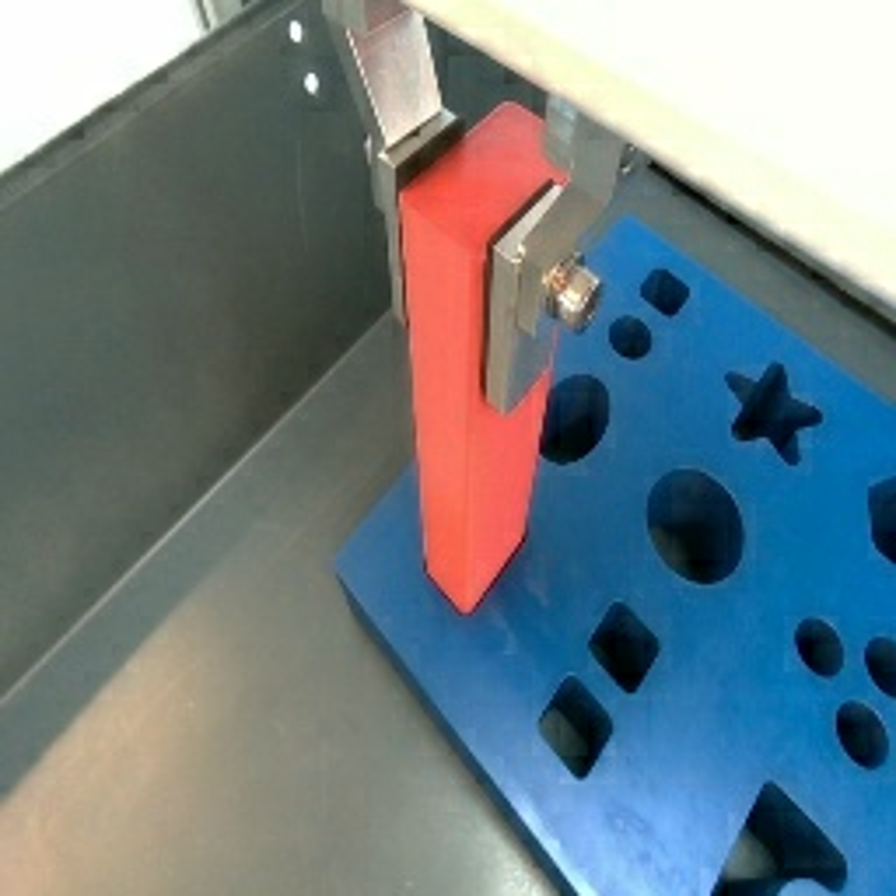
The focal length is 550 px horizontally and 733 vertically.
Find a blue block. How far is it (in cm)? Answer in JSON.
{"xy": [687, 645], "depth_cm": 22.6}
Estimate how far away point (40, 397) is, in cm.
23.8
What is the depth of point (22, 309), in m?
0.221
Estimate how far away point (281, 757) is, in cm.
26.2
